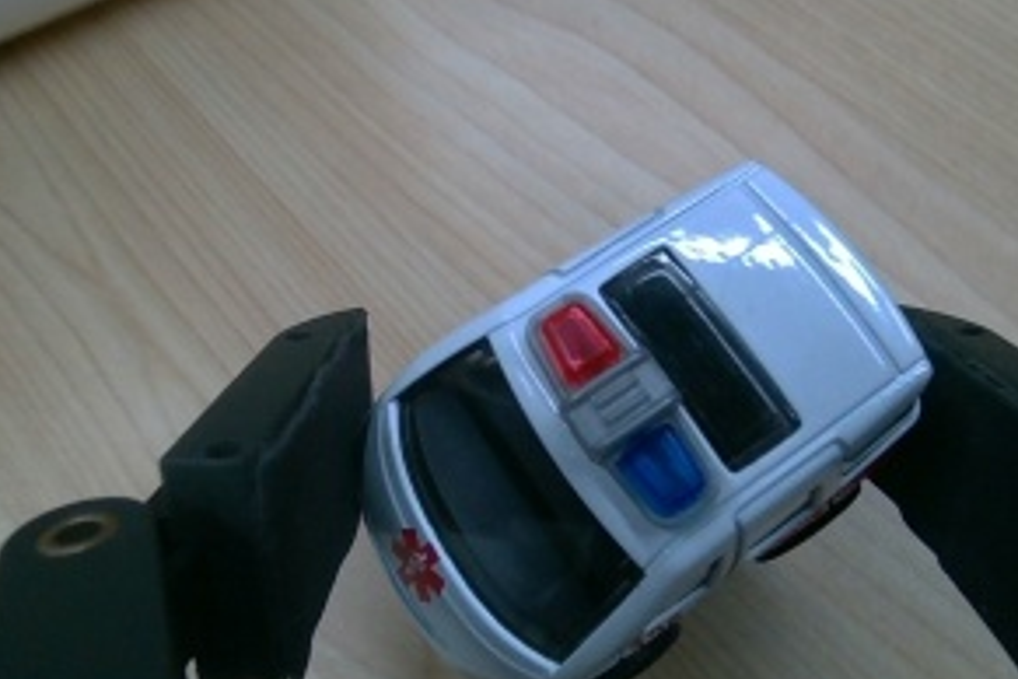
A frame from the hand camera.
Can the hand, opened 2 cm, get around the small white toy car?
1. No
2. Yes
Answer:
1. No
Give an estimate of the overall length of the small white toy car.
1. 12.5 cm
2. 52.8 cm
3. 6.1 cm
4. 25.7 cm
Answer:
3. 6.1 cm
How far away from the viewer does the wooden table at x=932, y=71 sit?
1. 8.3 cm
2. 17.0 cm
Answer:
2. 17.0 cm
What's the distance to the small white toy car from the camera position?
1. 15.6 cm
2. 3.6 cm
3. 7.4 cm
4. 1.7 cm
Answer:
3. 7.4 cm
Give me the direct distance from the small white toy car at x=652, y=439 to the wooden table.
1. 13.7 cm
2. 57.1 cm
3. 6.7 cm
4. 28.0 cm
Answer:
1. 13.7 cm
